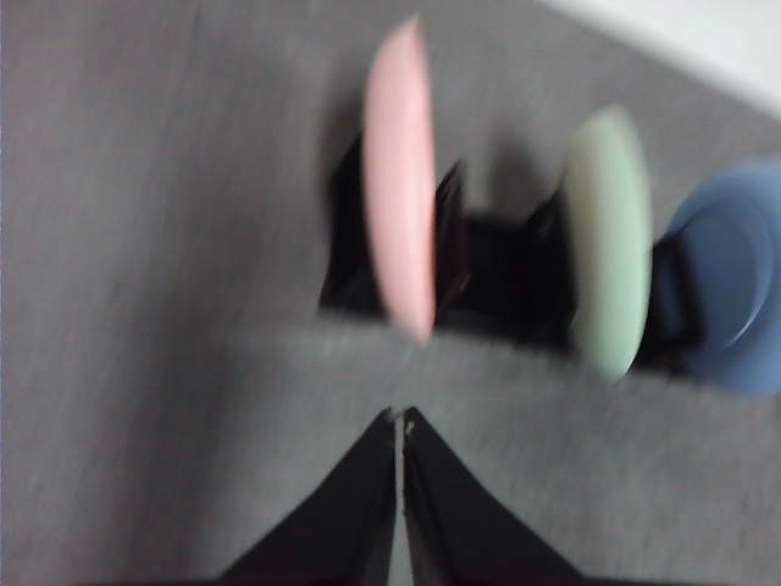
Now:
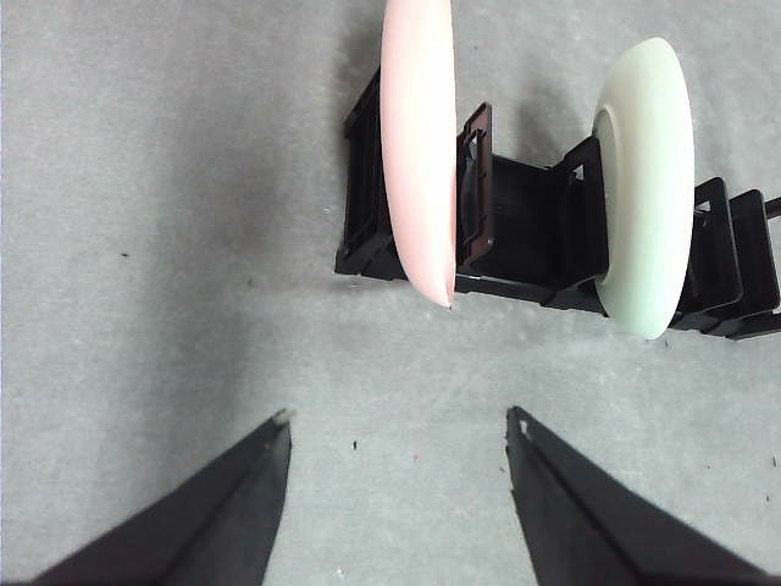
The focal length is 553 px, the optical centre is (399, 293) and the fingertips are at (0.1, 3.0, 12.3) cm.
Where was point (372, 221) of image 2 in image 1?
[355, 262]
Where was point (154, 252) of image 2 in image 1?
[146, 288]
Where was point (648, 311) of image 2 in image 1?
[614, 348]
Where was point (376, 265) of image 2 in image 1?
[359, 301]
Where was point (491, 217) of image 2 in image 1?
[467, 260]
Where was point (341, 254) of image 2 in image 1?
[325, 291]
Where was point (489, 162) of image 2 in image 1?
[465, 213]
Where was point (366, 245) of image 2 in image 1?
[350, 284]
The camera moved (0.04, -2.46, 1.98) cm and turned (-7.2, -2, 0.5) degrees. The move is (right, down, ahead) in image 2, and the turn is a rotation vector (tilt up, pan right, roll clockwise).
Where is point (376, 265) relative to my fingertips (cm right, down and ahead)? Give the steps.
Same point in image 1: (359, 301)
Lens distortion: small
Corrected for the turn = (359, 301) rotated by (7.2, 2, -0.5) degrees = (378, 232)
Disparity in y = 232 - 265 = -33 px
Pixels from centre = 232 - 293 = -61 px
Depth = (focal length × move down - pixels from centre × move ahead) / disparity = (553 × (-2.46) - (-61) × 1.98) / (-33) = (-1360.38 - (-120.78)) / (-33) = -1239.6 / (-33) = 37.6 cm
Right of the camera = (x - centre x) × depth / focal length = (376 - 399) × 37.6 / 553 = -1.6 cm
Down from the camera = (y - centre y) × depth / focal length = (265 - 293) × 37.6 / 553 = -1.9 cm
From the fingertips = (right, down, depth) - fingertips = (-1.6, -1.9, 37.6) - (0.1, 3.0, 12.3) = (-1.7, -4.9, 25.3) cm
Between the fingers? no
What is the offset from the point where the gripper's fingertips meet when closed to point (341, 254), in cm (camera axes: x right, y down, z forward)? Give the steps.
Same point in image 1: (325, 291)
Lens distortion: small
Corrected for the turn = (325, 291) rotated by (7.2, 2, -0.5) degrees = (344, 222)
Disparity in y = 222 - 254 = -32 px
Pixels from centre = 222 - 293 = -71 px
Depth = (focal length × move down - pixels from centre × move ahead) / disparity = (553 × (-2.46) - (-71) × 1.98) / (-32) = (-1360.38 - (-140.58)) / (-32) = -1219.8 / (-32) = 38.1 cm
Right of the camera = (x - centre x) × depth / focal length = (341 - 399) × 38.1 / 553 = -4.0 cm
Down from the camera = (y - centre y) × depth / focal length = (254 - 293) × 38.1 / 553 = -2.7 cm
From the fingertips = (right, down, depth) - fingertips = (-4.0, -2.7, 38.1) - (0.1, 3.0, 12.3) = (-4.1, -5.7, 25.8) cm
Between the fingers? no
